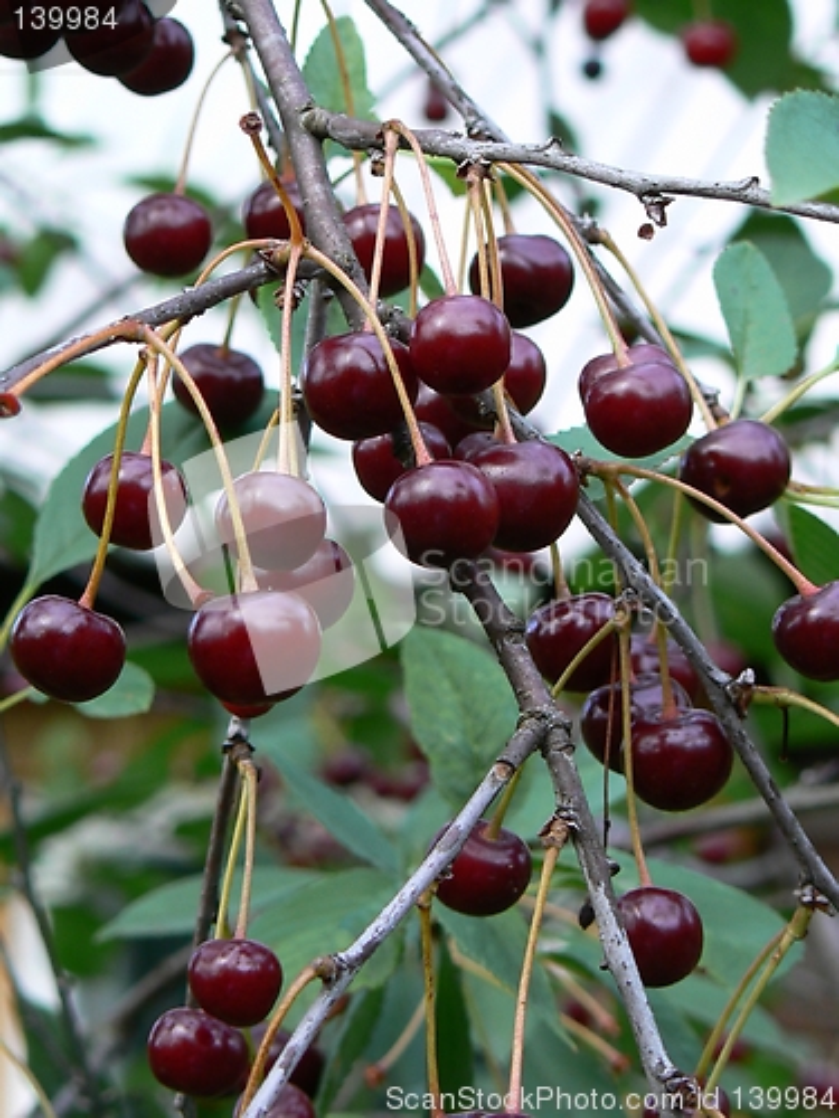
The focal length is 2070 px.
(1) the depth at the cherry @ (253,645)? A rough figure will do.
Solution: 28 centimeters
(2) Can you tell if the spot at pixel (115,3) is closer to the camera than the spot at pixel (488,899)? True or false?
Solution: False
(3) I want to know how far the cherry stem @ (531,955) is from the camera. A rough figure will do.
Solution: 29 centimeters
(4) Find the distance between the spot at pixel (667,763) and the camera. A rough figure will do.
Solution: 33 centimeters
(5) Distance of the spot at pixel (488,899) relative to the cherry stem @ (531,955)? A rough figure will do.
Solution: 3 centimeters
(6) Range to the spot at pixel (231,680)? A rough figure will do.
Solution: 28 centimeters
